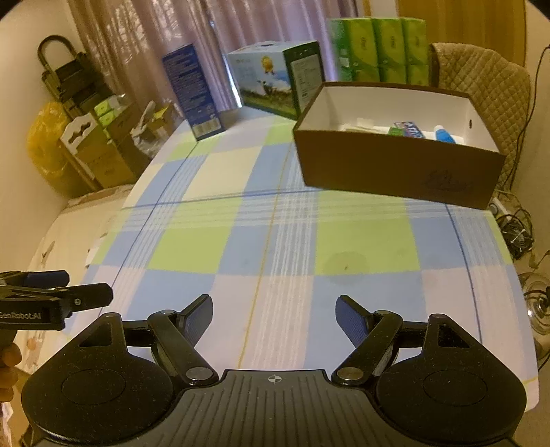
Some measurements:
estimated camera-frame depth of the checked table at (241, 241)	416 mm
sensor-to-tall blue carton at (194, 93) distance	588 mm
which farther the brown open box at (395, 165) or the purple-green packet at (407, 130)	the purple-green packet
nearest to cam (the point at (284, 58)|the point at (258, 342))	the point at (258, 342)
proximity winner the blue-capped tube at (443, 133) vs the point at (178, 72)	the blue-capped tube at (443, 133)
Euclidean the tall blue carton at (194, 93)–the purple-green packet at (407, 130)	536 mm
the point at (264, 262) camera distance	378 mm
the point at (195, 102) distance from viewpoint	607 mm
